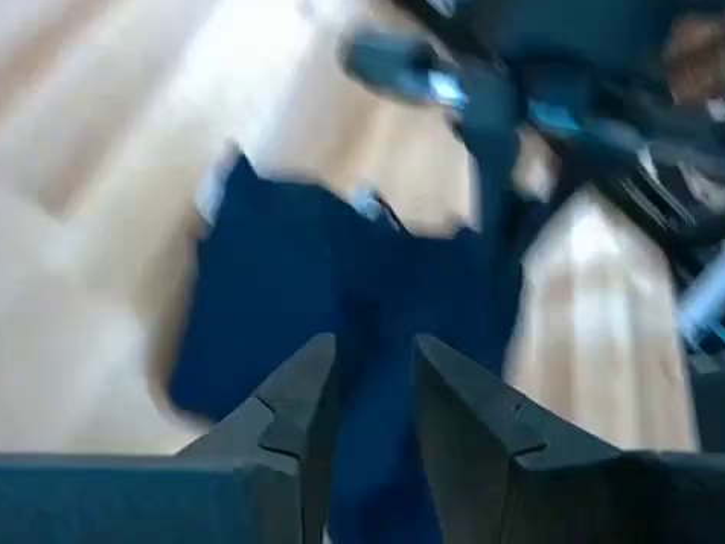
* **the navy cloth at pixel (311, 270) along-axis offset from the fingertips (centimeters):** 15.3
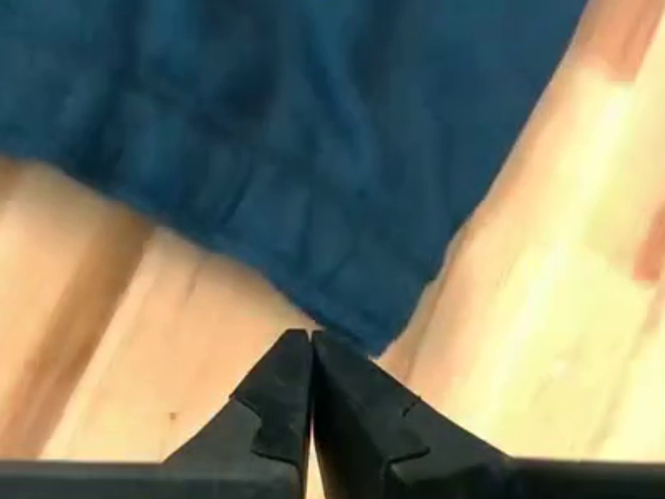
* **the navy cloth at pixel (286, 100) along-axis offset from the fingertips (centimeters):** 8.2
